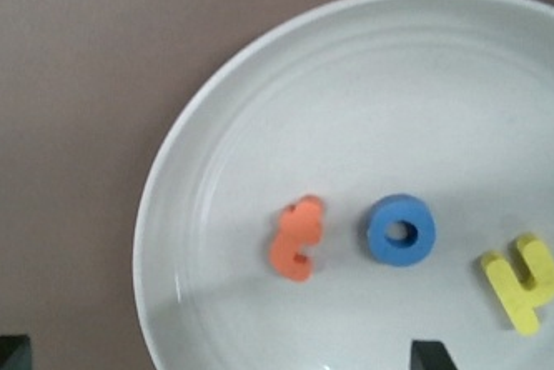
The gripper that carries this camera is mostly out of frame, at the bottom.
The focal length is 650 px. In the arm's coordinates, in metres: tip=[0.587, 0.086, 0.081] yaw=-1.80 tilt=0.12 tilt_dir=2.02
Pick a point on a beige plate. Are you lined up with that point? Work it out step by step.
Beige plate: pixel (281, 74)
Going straight down, the gripper lands at: (256, 242)
Offset right in the image ~ 0.011 m
Offset up in the image ~ 0.063 m
Image right, in the arm's axes = (cos(yaw), sin(yaw)) = (cos(-1.80), sin(-1.80)) = (-0.227, -0.974)
Image up, in the arm's axes = (-sin(yaw), cos(yaw)) = (0.974, -0.227)
Move = offset right * image right + offset up * image up = 0.011 * (-0.227, -0.974) + 0.063 * (0.974, -0.227) = (0.059, -0.025) m
Target = tip + move = (0.587, 0.086) + (0.059, -0.025) = (0.646, 0.061) m
Distance to move = sqrt(0.059**2 + (-0.025)**2) = 0.064 m
Lined up (within 0.02 m)? 0.064 >= 0.02, so no
